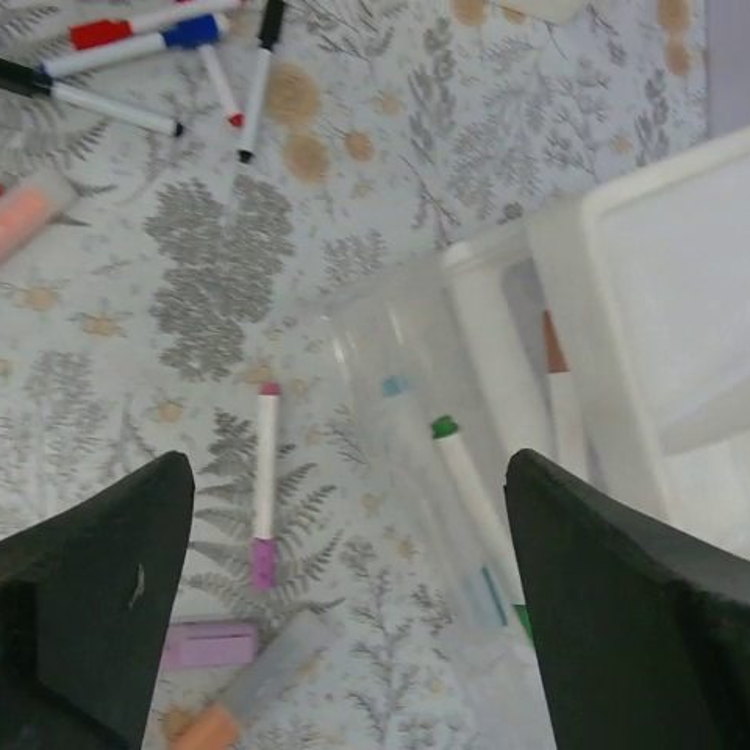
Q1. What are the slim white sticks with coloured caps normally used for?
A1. Writing or drawing

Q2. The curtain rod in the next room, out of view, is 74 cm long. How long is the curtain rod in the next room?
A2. 74 cm

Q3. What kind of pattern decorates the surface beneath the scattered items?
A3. Leaves and flowers

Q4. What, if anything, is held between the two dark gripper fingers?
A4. Nothing is held between the gripper fingers.

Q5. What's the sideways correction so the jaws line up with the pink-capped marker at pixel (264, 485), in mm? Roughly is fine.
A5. left 52

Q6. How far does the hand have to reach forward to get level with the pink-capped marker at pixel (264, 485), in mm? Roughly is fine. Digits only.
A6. 133

